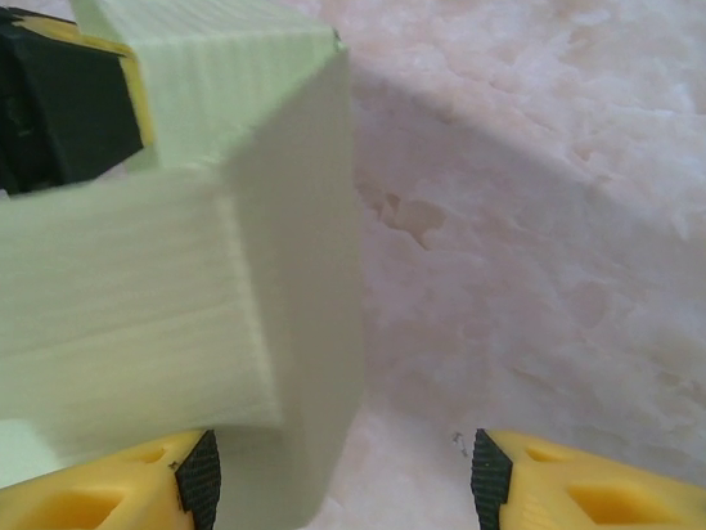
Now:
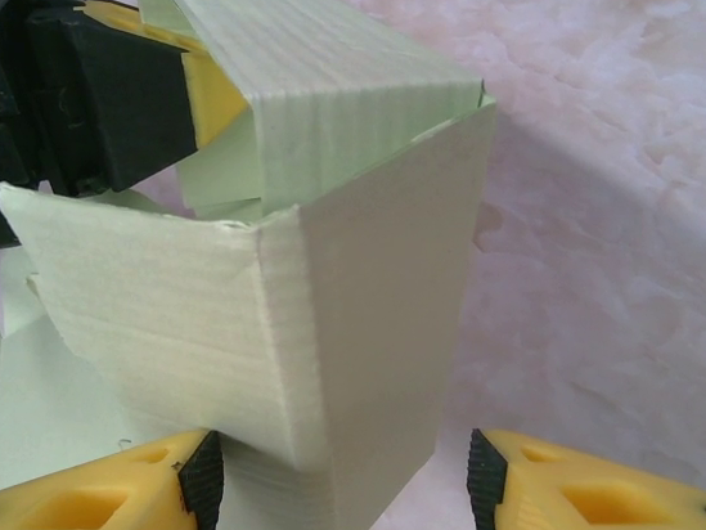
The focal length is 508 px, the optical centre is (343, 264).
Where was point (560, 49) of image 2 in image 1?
[494, 57]
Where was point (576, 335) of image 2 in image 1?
[514, 323]
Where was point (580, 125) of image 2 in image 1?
[514, 127]
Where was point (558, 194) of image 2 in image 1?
[495, 193]
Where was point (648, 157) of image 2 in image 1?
[577, 154]
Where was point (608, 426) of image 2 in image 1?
[545, 406]
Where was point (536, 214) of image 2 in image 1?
[475, 212]
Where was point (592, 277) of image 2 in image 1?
[527, 268]
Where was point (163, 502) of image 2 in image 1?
on the gripper
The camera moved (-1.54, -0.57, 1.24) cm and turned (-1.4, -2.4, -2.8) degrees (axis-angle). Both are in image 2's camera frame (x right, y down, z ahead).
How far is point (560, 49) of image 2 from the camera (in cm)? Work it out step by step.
Same point in image 1: (494, 57)
Lens distortion: small
Corrected for the turn = (494, 57) rotated by (1.4, 2.4, 2.8) degrees = (530, 48)
Shift in x = 530 - 560 = -30 px
Pixels from centre = 530 - 343 = 187 px
Depth = (focal length · move right - pixels from centre · move ahead) / shift = (508 · (-1.54) - 187 · 1.24) / (-30) = (-782.32 - 231.88) / (-30) = -1014.2 / (-30) = 33.8 cm
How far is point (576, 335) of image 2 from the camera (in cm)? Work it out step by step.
Same point in image 1: (514, 323)
Lens distortion: small
Corrected for the turn = (514, 323) rotated by (1.4, 2.4, 2.8) degrees = (535, 320)
Shift in x = 535 - 576 = -41 px
Pixels from centre = 535 - 343 = 192 px
Depth = (focal length · move right - pixels from centre · move ahead) / shift = (508 · (-1.54) - 192 · 1.24) / (-41) = (-782.32 - 238.08) / (-41) = -1020.4 / (-41) = 24.9 cm
